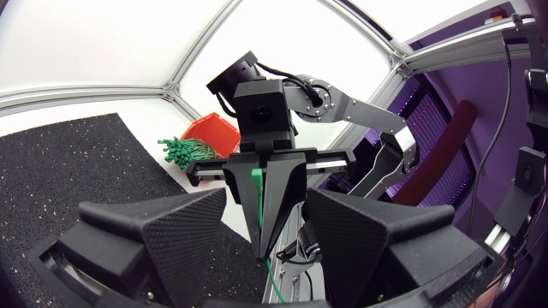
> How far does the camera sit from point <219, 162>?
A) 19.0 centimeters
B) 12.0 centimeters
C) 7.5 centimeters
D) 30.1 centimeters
A
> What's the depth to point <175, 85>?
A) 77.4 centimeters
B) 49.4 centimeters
A
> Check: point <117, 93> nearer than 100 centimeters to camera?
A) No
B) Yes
B
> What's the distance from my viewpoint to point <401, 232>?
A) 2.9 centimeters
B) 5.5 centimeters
A
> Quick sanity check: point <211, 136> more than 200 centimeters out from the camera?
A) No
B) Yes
A
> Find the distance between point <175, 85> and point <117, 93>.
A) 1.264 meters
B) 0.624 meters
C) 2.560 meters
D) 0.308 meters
D
